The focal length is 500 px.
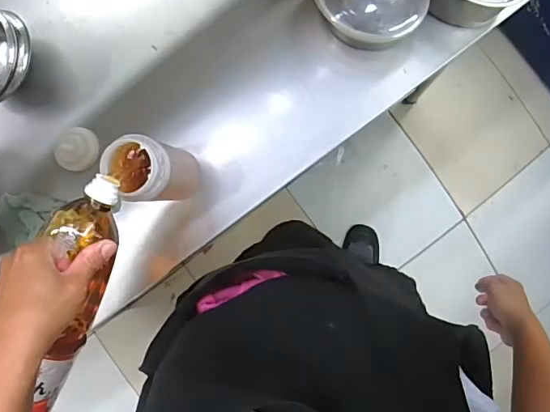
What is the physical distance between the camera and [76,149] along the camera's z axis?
66.3 centimetres

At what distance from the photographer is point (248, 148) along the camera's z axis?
0.68m

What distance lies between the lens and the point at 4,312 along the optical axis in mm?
378

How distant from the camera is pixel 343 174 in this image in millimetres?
1450

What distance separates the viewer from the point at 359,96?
67.5 centimetres

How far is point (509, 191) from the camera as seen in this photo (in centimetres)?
144.3

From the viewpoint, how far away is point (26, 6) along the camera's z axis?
697mm

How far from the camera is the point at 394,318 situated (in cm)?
37.6

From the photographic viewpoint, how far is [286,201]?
1.47 m

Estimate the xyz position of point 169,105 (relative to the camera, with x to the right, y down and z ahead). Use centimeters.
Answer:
(-14.5, -14.4, 69.0)

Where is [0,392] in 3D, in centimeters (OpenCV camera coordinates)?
(-22.4, 15.4, 34.7)

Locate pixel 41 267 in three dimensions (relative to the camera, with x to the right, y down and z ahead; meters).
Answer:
(-0.205, 0.053, 0.404)
